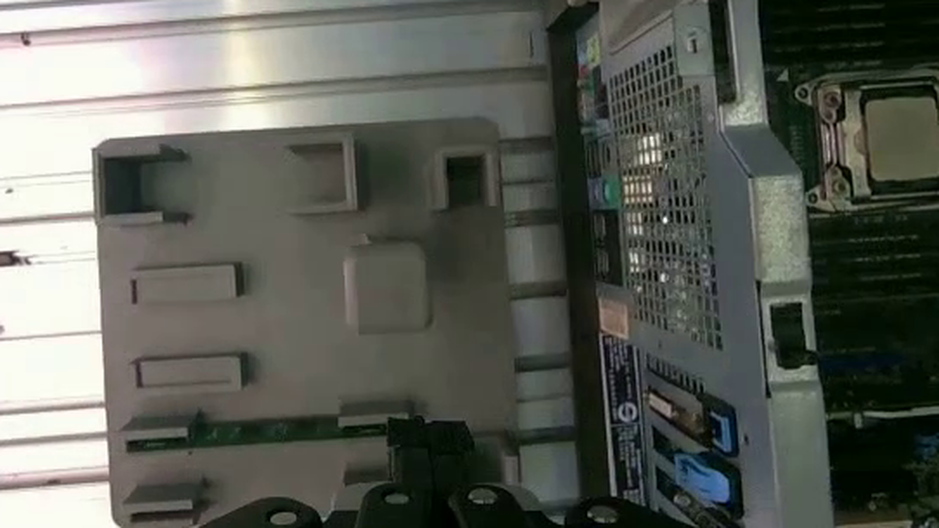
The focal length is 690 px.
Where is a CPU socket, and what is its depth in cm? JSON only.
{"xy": [877, 116], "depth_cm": 35.6}
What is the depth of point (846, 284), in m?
0.357
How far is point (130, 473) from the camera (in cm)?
35.7
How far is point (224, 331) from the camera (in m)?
0.360
